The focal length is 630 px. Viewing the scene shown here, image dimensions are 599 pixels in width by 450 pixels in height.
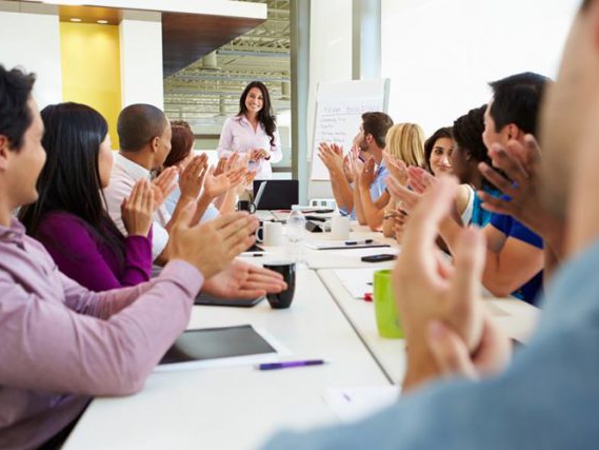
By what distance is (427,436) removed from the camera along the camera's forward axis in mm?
290

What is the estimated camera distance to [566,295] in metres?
0.31

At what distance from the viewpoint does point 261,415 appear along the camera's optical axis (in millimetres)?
926

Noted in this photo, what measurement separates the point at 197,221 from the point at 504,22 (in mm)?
2358

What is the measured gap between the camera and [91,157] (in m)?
1.75

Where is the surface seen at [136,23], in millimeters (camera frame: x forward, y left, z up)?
(5785, 1513, 1864)

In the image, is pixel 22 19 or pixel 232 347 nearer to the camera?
pixel 232 347

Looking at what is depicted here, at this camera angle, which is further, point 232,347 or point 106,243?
point 106,243

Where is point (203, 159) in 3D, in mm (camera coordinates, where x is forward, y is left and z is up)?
(2432, 373, 254)

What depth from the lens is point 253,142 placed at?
540cm

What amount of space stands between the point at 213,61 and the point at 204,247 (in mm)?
10963

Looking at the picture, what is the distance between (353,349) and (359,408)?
30 cm

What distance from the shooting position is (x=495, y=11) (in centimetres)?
389

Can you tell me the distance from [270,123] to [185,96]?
12.5 meters

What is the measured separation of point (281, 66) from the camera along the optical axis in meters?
14.0

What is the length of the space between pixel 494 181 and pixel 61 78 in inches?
200

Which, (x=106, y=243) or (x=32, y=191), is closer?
(x=32, y=191)

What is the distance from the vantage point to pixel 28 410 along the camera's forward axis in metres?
1.07

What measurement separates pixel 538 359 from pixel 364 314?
1.21 meters

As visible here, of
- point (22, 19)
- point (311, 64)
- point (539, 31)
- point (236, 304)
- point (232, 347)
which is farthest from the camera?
point (311, 64)

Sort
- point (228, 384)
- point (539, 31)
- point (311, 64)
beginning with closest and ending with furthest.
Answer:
point (228, 384), point (539, 31), point (311, 64)

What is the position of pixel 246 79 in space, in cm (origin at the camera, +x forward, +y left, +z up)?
(1441, 121, 335)

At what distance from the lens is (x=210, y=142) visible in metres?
16.5
